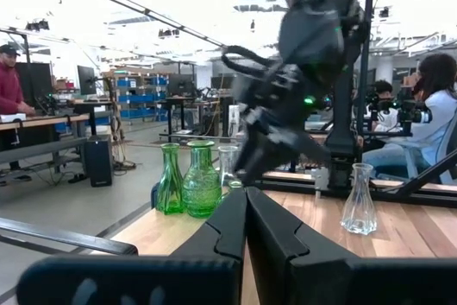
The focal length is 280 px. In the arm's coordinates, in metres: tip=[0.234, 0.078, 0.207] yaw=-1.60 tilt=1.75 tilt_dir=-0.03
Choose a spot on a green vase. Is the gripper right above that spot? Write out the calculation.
Green vase: pixel (200, 182)
Spot straight below the gripper: below the picture
Offset right in the picture ≈ -0.053 m
Offset up in the picture ≈ 0.383 m
Picture right, in the arm's axes = (cos(yaw), sin(yaw)) = (cos(-1.60), sin(-1.60)) = (-0.029, -1.000)
Picture up, in the arm's axes = (-sin(yaw), cos(yaw)) = (1.000, -0.029)
Move = offset right × picture right + offset up × picture up = -0.053 × (-0.029, -1.000) + 0.383 × (1.000, -0.029) = (0.385, 0.042) m
New position = tip + move = (0.234, 0.078) + (0.385, 0.042) = (0.619, 0.120) m
Length of the move = √(0.385² + 0.042²) = 0.387 m
Lined up (within 0.02 m)? 0.387 ≥ 0.02, so no
